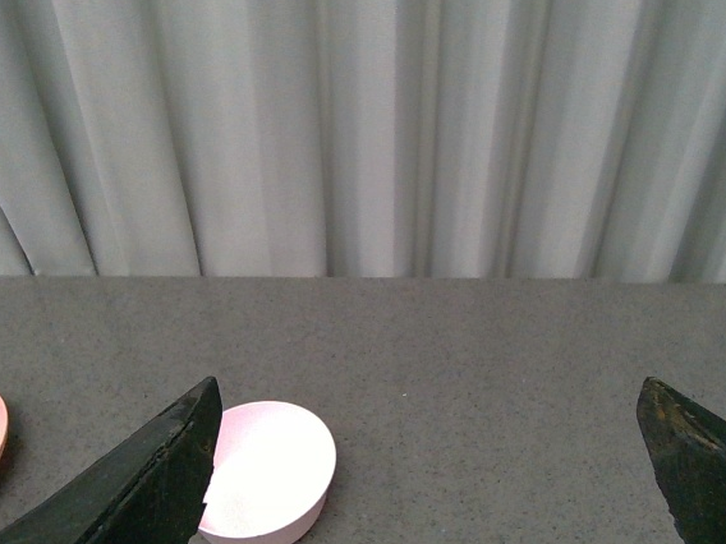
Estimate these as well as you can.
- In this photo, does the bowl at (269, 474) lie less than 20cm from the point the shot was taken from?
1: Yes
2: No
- 2: No
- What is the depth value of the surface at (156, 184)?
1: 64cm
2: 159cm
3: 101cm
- 1: 64cm
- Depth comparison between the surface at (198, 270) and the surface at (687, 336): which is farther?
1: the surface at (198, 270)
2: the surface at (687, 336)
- 1: the surface at (198, 270)
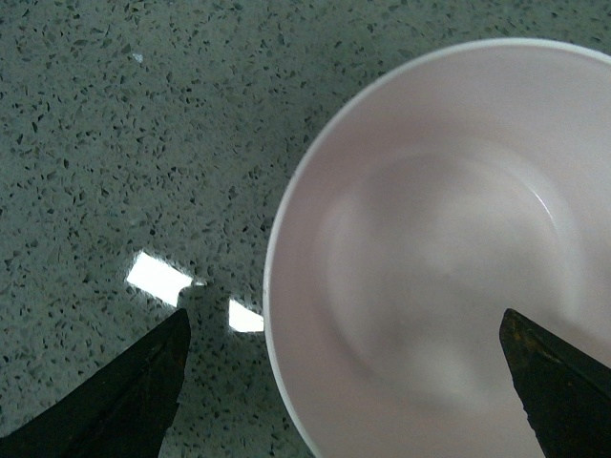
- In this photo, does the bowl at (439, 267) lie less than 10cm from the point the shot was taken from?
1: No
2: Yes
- 1: No
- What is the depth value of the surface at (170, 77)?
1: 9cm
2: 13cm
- 2: 13cm
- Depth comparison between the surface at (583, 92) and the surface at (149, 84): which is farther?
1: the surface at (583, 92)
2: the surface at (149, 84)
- 2: the surface at (149, 84)
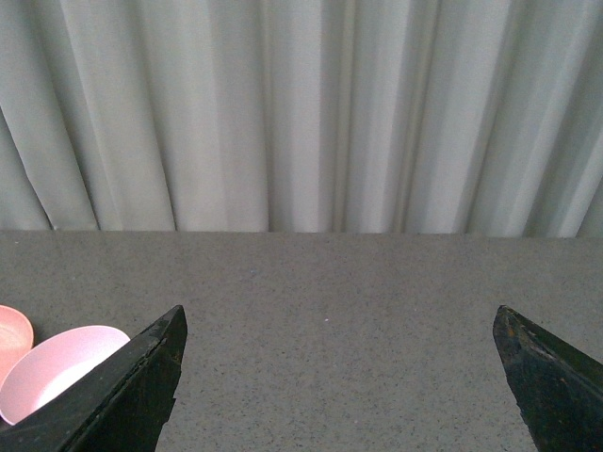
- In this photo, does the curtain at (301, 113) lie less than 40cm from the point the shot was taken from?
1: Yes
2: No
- 2: No
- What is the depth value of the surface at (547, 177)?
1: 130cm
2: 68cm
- 2: 68cm
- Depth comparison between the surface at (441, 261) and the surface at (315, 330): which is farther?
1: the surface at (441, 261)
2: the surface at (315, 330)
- 1: the surface at (441, 261)
